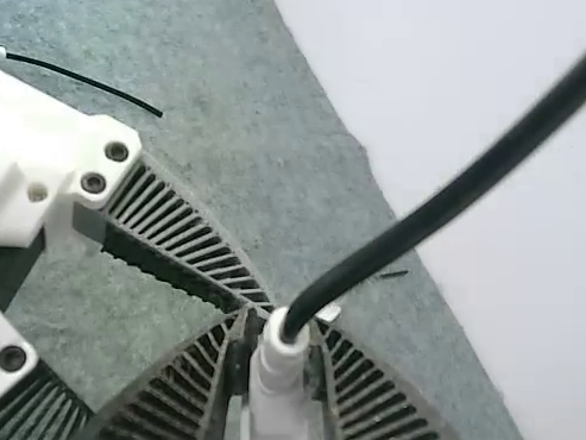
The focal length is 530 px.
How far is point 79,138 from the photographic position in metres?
0.139

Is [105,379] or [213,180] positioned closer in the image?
[105,379]

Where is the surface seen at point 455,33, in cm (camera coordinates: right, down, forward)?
(15.9, -18.1, 52.1)

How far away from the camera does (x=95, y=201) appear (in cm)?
13.6

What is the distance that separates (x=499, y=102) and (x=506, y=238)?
12.9 centimetres

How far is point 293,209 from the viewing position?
0.501 metres

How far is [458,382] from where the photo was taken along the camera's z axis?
493 millimetres

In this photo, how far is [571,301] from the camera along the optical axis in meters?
0.472

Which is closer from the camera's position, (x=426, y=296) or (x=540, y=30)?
(x=540, y=30)

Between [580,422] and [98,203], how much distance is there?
498mm

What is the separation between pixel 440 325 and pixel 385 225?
0.116 m

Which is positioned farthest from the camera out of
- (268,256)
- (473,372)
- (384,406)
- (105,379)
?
(473,372)

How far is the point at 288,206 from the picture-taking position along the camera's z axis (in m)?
0.500

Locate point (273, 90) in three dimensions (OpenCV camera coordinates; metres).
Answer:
(-0.020, -0.139, 0.583)

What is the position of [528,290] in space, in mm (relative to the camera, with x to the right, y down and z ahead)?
(224, 67, 500)

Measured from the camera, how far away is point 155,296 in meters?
0.383

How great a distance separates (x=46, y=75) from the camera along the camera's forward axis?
439 millimetres

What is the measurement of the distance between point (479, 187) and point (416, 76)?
513 mm

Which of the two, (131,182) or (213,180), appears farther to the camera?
(213,180)

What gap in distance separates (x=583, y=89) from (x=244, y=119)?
48.0 centimetres

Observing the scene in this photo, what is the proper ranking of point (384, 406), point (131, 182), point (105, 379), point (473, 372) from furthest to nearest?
point (473, 372) > point (105, 379) > point (131, 182) > point (384, 406)

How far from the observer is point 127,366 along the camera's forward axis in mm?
348

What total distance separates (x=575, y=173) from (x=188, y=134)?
34.1cm
